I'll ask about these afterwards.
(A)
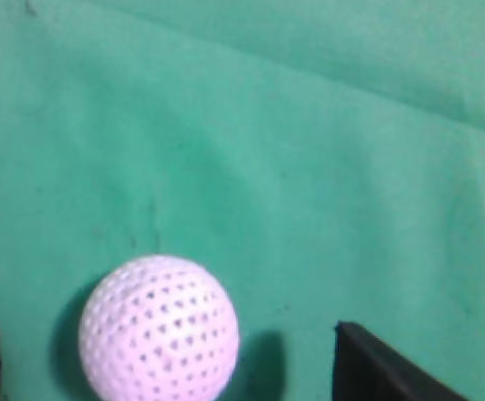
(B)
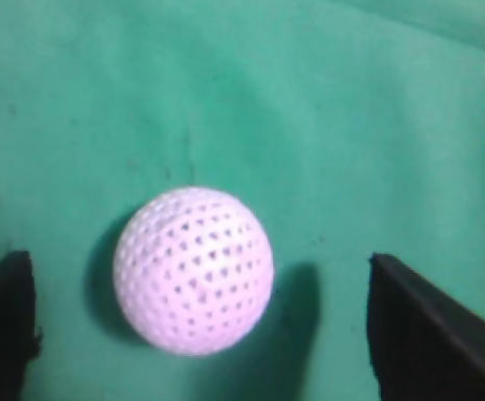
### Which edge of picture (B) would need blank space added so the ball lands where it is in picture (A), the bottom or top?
top

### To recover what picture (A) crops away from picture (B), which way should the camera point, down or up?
down

